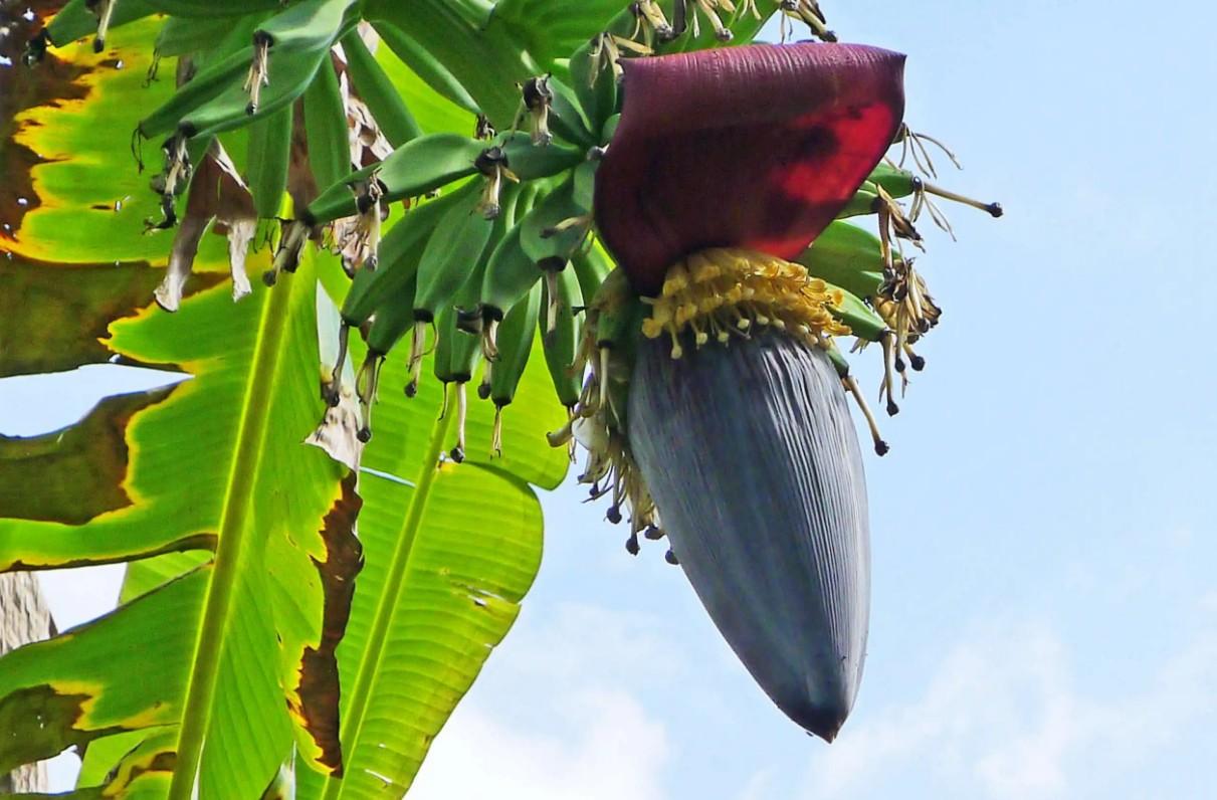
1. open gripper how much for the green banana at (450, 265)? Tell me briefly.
Looks like 0.1 feet.
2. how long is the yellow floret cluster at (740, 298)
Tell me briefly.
I'd say 0.3 feet.
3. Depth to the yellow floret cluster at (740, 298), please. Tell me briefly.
4.1 feet from the camera.
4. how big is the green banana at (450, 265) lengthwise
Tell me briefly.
Best guess, 0.4 feet.
